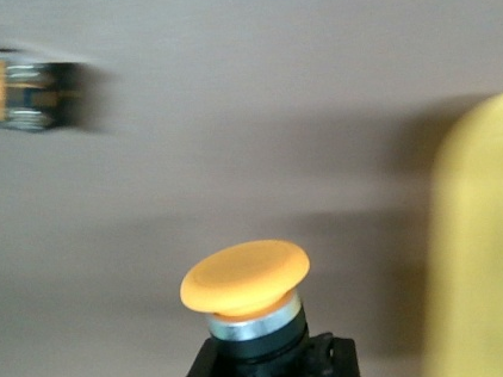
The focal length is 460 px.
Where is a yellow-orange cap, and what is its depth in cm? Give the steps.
Position in the image: (240, 280)
Endpoints: (190, 308), (300, 248)
Apparent size = √((300 - 190)² + (308 - 248)²) = 125 px
True size ≈ 3.9 cm
Distance from the camera = focal length × true size / apparent size = 460 × 3.9 / 125 = 14.4 cm
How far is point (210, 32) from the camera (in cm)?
20.2
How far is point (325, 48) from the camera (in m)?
0.204
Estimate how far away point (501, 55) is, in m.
0.205
